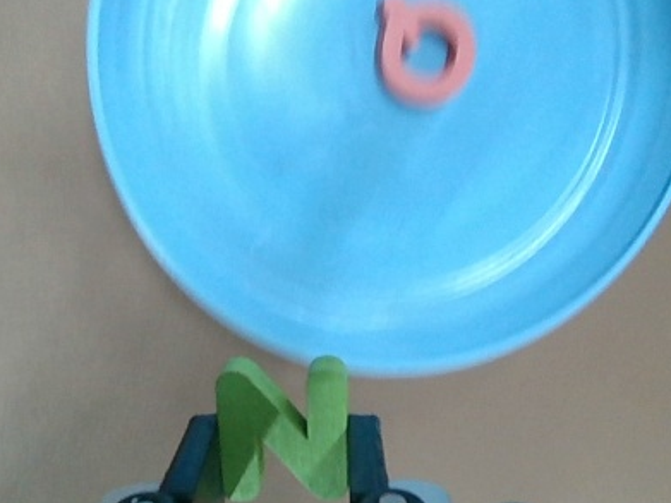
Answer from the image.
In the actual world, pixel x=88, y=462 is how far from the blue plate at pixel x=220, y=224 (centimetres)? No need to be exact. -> That's roughly 10 centimetres.
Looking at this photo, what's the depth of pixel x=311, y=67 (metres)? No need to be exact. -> I'd say 0.21 metres.
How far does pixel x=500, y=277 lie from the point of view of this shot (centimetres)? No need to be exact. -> Its depth is about 24 centimetres.
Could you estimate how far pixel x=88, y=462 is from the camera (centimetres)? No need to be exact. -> It's about 24 centimetres away.
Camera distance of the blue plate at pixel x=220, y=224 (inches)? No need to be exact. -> 8 inches or so.
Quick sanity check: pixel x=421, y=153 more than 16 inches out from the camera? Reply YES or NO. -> NO
